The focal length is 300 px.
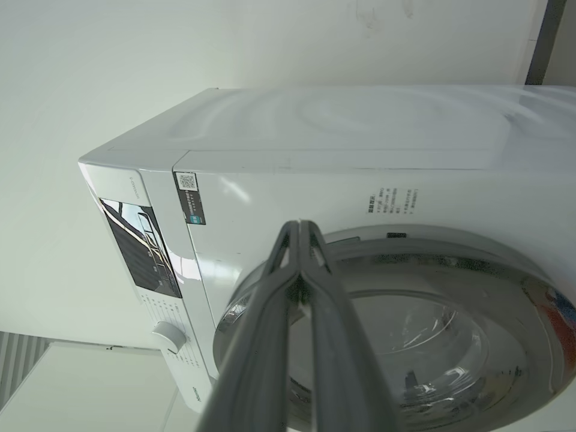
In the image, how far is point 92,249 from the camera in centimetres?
130.2

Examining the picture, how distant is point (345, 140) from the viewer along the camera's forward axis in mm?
378

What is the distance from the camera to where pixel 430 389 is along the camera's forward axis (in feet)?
1.679

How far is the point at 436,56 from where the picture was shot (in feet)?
2.378

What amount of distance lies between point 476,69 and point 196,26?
2.386 ft

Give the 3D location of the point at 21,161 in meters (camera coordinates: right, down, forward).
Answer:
(-0.982, -0.200, 1.088)

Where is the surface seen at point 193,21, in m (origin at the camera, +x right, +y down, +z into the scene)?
(-0.246, -0.503, 0.762)

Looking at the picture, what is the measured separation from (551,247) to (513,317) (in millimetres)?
87

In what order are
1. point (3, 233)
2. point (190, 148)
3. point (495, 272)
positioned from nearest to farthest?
point (495, 272) → point (190, 148) → point (3, 233)

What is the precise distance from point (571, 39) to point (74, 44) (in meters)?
1.271

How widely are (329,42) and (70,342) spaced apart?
232.5 cm

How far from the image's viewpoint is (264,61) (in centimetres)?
79.0

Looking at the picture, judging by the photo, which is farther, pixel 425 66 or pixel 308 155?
pixel 425 66

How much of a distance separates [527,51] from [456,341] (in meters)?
0.712

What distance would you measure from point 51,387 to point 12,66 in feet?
5.625

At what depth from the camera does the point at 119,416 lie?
1.496m

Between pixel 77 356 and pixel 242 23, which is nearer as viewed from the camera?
pixel 242 23

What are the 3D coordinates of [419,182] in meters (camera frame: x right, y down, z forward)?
(0.128, -0.033, 0.289)

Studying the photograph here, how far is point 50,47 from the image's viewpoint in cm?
84.8

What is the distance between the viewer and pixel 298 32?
2.426 ft

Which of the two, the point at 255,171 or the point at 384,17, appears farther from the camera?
the point at 384,17

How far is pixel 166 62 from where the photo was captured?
0.828m

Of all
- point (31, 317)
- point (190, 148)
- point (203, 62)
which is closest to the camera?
point (190, 148)
